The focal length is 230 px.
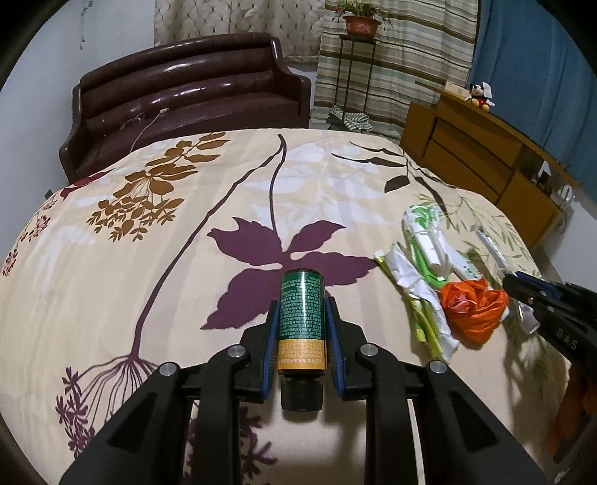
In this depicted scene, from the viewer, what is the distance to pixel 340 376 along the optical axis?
69 millimetres

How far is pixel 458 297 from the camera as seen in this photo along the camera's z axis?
123 mm

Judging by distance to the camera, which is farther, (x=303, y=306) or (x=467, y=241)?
(x=467, y=241)

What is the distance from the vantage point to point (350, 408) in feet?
0.334

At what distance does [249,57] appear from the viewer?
142.8 cm

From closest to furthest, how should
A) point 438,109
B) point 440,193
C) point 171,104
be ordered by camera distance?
point 440,193
point 438,109
point 171,104

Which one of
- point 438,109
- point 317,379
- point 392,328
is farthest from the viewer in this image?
point 438,109

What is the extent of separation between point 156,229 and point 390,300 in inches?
8.00

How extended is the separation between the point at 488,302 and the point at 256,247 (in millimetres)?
175

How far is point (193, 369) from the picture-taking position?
0.070 metres

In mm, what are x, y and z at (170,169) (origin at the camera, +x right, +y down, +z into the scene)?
(-179, -111, 261)

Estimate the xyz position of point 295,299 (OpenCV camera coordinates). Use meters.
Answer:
(-0.003, 0.023, 0.107)

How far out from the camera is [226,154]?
0.303 meters

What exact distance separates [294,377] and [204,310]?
75 mm

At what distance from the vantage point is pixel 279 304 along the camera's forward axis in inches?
4.46

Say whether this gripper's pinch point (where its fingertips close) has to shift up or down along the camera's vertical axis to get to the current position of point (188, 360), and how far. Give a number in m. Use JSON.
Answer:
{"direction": "down", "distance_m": 0.029}

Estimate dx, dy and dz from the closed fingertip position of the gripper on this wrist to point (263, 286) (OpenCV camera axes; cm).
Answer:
(-2.5, -1.1, 1.9)

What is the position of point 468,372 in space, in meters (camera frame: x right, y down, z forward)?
(0.116, 0.085, 0.112)

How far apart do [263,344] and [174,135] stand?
1509 millimetres

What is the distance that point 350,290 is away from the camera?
15.1 centimetres

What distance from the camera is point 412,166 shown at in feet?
1.079

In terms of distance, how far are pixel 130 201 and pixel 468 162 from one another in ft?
5.213

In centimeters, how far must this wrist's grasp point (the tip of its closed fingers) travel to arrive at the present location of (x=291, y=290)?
2.6

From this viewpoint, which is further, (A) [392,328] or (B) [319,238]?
(B) [319,238]

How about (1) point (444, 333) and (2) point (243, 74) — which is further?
(2) point (243, 74)

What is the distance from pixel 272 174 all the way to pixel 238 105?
5.035 feet

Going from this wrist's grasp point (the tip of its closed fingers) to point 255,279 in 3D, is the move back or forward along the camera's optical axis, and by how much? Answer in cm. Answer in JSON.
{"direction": "forward", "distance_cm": 2.2}
